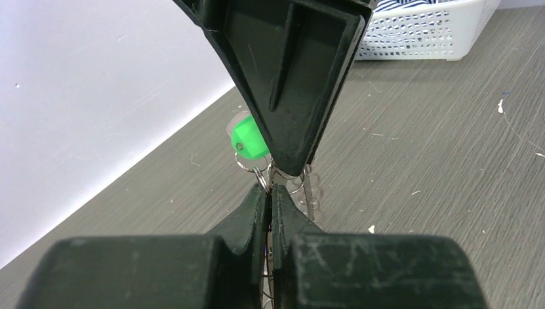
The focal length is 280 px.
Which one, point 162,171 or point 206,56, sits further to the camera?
point 206,56

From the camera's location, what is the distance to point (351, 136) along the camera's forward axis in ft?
1.359

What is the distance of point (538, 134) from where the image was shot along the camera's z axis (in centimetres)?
30.2

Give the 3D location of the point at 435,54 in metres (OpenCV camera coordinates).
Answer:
(0.266, -0.163, 0.459)

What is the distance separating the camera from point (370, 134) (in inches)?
15.82

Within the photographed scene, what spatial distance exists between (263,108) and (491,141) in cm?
31.3

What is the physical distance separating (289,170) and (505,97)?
369mm

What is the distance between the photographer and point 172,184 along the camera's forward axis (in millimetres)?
502

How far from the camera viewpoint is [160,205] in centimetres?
47.0

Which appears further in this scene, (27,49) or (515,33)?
(27,49)

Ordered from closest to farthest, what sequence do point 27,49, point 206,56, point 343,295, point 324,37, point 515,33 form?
point 343,295
point 324,37
point 515,33
point 27,49
point 206,56

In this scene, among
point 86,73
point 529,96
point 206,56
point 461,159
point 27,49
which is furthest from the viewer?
point 206,56

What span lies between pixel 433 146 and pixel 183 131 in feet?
1.643

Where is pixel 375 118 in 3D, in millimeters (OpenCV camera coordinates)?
(154, -54, 423)

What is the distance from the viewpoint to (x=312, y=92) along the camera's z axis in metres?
0.119

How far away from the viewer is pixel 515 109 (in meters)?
0.338

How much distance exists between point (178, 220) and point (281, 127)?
1.133ft

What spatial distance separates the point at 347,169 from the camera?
0.370 meters

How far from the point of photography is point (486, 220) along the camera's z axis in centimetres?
25.7

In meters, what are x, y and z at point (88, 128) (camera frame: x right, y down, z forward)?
(-0.375, -0.054, 0.574)

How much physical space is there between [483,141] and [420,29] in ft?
0.677

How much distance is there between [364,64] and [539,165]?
345 mm

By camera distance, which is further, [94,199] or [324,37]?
[94,199]
